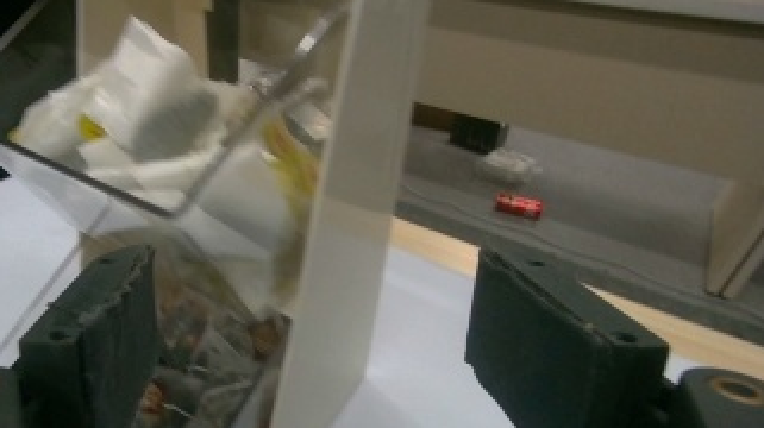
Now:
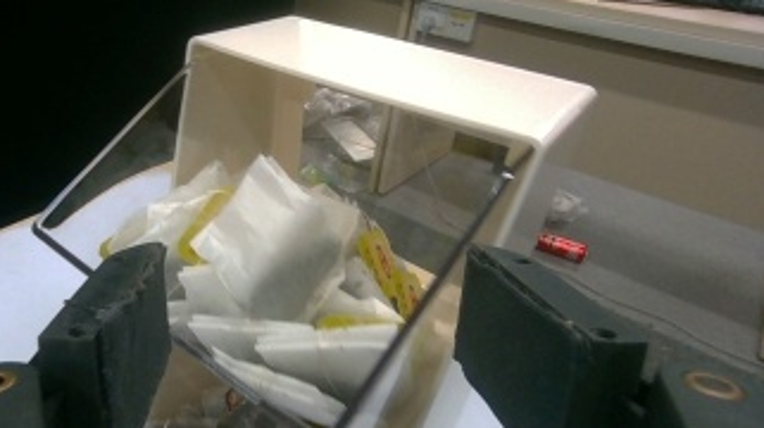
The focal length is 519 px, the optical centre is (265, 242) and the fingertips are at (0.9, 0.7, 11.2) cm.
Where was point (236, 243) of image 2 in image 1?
[118, 97]
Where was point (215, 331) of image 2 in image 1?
[106, 175]
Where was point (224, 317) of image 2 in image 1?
[115, 167]
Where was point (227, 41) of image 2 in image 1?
out of view
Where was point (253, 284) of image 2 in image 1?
[134, 128]
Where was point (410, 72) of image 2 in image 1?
out of view
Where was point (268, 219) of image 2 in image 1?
[141, 70]
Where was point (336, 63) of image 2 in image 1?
out of view
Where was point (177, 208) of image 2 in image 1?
[74, 90]
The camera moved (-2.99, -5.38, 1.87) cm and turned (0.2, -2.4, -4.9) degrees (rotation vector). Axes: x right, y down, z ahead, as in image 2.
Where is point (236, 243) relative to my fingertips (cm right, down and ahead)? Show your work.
Match in image 1: (118, 97)
Lens distortion: small
With the camera's turn undone = (118, 97) rotated by (-0.2, 2.4, 4.9) degrees = (154, 89)
Parallax in y = 89 - 243 = -154 px
Pixels from centre = 89 - 242 = -153 px
Depth = (focal length * move down - pixels from centre * move ahead) / parallax = (519 * (-5.38) - (-153) * 1.87) / (-154) = (-2792.22 - (-286.11)) / (-154) = -2506.11 / (-154) = 16.3 cm
Right of the camera = (x - centre x) * depth / focal length = (236 - 265) * 16.3 / 519 = -0.9 cm
Down from the camera = (y - centre y) * depth / focal length = (243 - 242) * 16.3 / 519 = 0.0 cm
From the fingertips = (right, down, depth) - fingertips = (-0.9, 0.0, 16.3) - (0.9, 0.7, 11.2) = (-1.8, -0.7, 5.1) cm
If I closed now, would that point be between the fingertips? no
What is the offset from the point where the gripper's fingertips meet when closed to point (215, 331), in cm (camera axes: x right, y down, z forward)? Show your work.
Match in image 1: (106, 175)
Lens distortion: small
With the camera's turn undone = (106, 175) rotated by (-0.2, 2.4, 4.9) degrees = (136, 165)
Parallax in y = 165 - 331 = -166 px
Pixels from centre = 165 - 242 = -77 px
Depth = (focal length * move down - pixels from centre * move ahead) / parallax = (519 * (-5.38) - (-77) * 1.87) / (-166) = (-2792.22 - (-143.99)) / (-166) = -2648.23 / (-166) = 16.0 cm
Right of the camera = (x - centre x) * depth / focal length = (215 - 265) * 16.0 / 519 = -1.5 cm
Down from the camera = (y - centre y) * depth / focal length = (331 - 242) * 16.0 / 519 = 2.7 cm
From the fingertips = (right, down, depth) - fingertips = (-1.5, 2.7, 16.0) - (0.9, 0.7, 11.2) = (-2.4, 2.0, 4.8) cm
If I closed now, would that point be between the fingertips? no
